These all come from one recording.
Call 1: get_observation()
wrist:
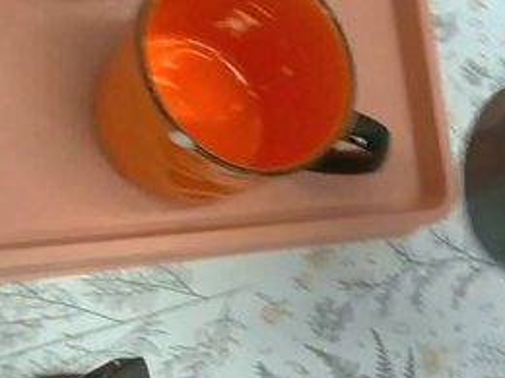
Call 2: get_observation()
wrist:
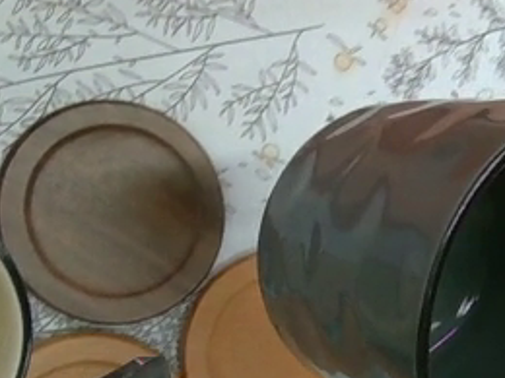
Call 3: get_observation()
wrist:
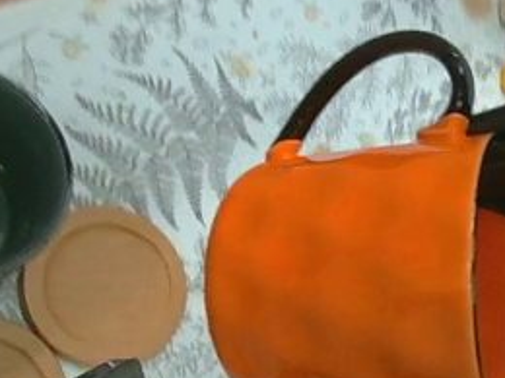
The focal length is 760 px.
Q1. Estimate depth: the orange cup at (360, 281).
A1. roughly 201 mm

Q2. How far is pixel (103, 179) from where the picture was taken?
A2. roughly 451 mm

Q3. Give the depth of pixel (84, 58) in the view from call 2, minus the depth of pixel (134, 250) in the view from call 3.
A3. -120 mm

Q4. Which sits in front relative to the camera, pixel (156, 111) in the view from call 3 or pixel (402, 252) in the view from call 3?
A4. pixel (402, 252) in the view from call 3

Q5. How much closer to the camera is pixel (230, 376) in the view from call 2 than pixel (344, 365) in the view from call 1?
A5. 78 mm

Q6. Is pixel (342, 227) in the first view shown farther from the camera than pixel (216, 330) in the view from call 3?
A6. yes

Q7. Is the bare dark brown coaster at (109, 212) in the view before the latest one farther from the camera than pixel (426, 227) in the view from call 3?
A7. yes

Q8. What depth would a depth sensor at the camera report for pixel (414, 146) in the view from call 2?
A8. roughly 163 mm

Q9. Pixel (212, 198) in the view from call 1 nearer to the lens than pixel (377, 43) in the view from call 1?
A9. yes

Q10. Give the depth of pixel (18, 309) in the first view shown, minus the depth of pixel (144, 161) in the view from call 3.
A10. -115 mm

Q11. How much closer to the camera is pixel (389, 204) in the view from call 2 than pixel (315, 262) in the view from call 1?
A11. 260 mm

